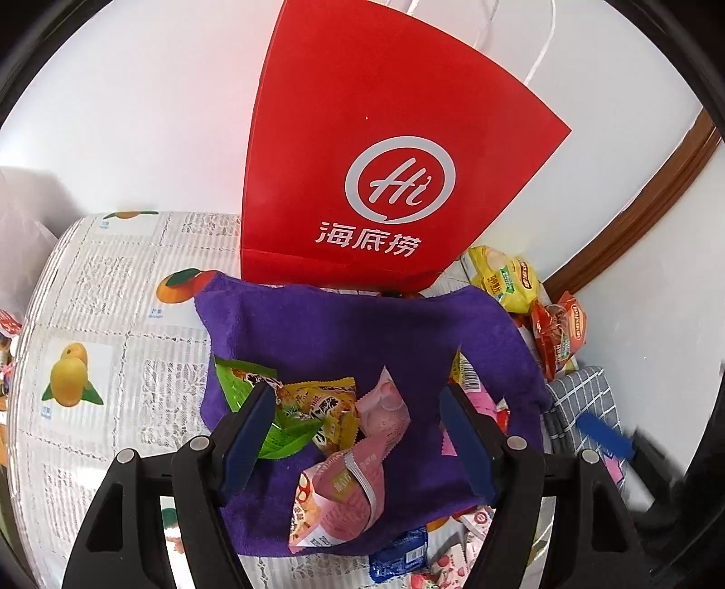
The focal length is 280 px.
[request] Could you work out the distance between the green packet at (x=240, y=381) and the yellow packet at (x=322, y=403), in metres? Leave out the unit.
[reply] 0.060
[request] is the camera less than 0.34m away from the purple towel at (x=363, y=326)
[reply] Yes
[request] Estimate how far from the lens the small pink packet at (x=385, y=408) is. (Unit: metres) Leave out the unit.
[reply] 0.224
[request] Estimate how far from the lens the yellow packet at (x=322, y=403) is. (Unit: metres) Leave out the unit.
[reply] 0.191
[request] From the camera's viewpoint, is the red paper bag at (x=390, y=181) closer in than the grey checked cloth at (x=585, y=399)?
[reply] Yes
[request] Need depth of the spot at pixel (x=535, y=434) from the camera. (Unit: metres) Leave out the unit.
[reply] 0.255
[request] Which sits in front relative to the camera, the green packet at (x=240, y=381) or the orange-red bag at (x=560, y=331)?
[reply] green packet
